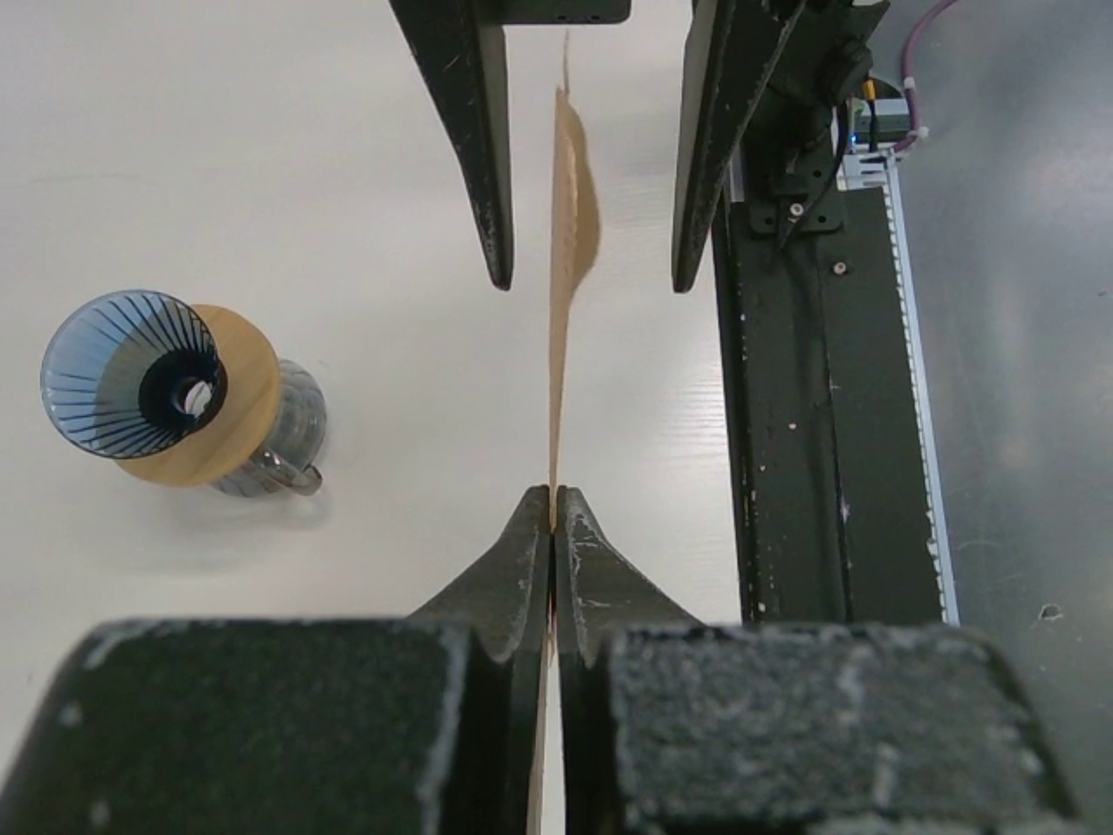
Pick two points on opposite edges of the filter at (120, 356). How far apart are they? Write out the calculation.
Real size: about 9.2 cm
Edges: (93, 300), (166, 448)
Size in pixels = sqrt((166 - 93)^2 + (448 - 300)^2) = 165 px
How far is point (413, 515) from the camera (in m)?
0.504
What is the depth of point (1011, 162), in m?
0.520
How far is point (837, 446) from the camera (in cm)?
48.0
